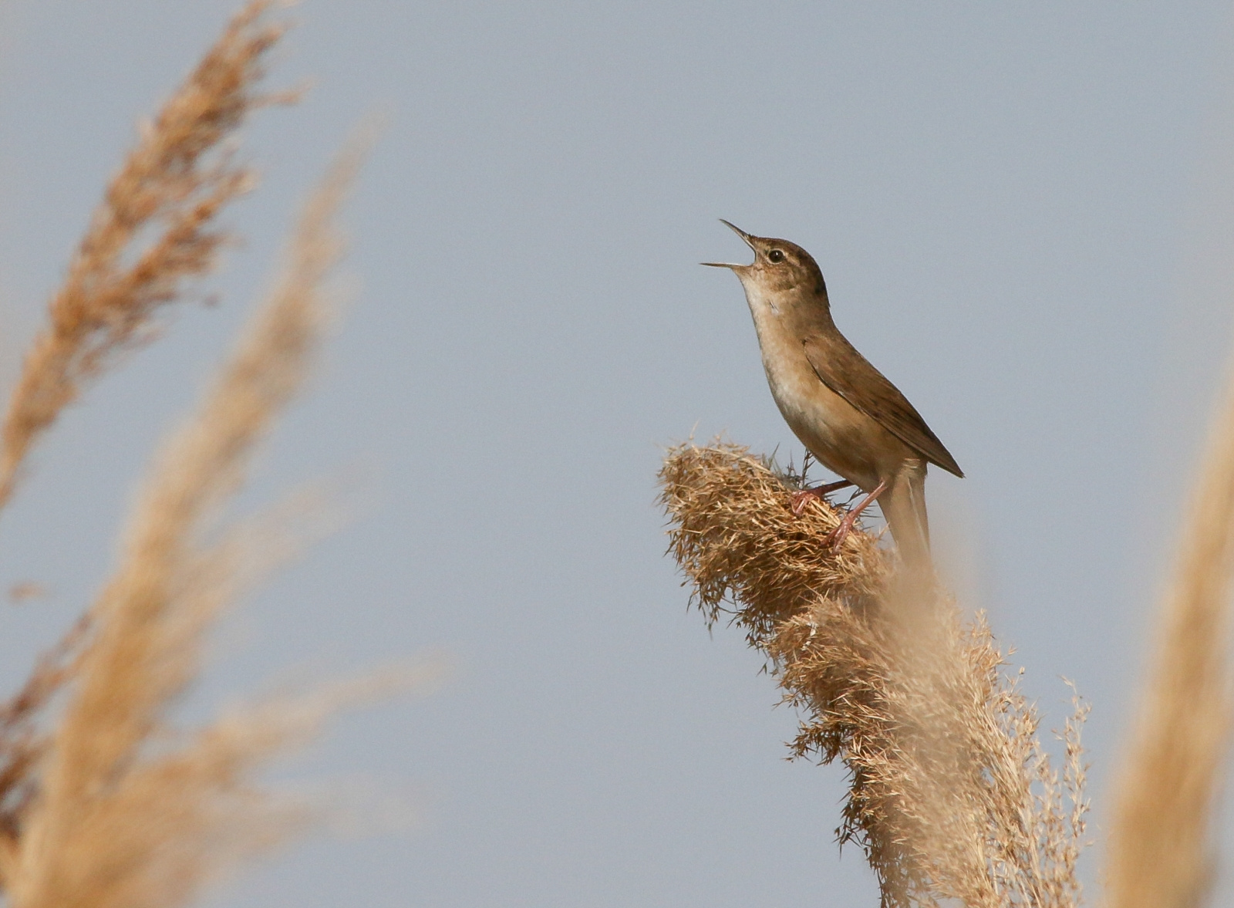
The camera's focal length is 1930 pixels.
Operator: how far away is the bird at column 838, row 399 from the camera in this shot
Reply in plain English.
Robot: Close to 61.4 cm.
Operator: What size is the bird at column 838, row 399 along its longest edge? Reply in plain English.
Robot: Around 12.8 cm long.
